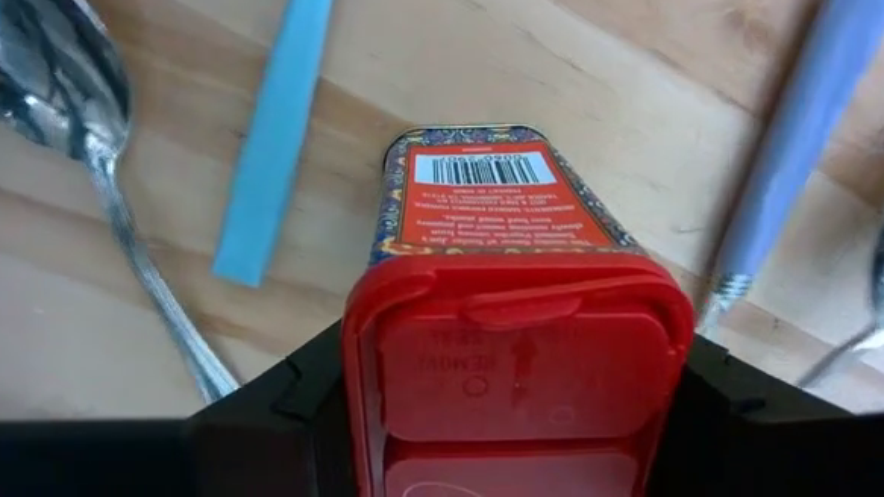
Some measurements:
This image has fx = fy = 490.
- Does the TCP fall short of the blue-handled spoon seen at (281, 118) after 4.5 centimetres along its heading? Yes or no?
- No
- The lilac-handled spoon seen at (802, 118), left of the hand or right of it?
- Right
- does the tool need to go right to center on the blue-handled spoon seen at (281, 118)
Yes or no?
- No
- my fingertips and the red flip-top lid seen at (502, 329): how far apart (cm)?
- 4.9 centimetres
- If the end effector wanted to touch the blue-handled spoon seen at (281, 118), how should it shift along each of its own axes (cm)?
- 5.2 centimetres to the left / 3.9 centimetres up / 3.1 centimetres forward
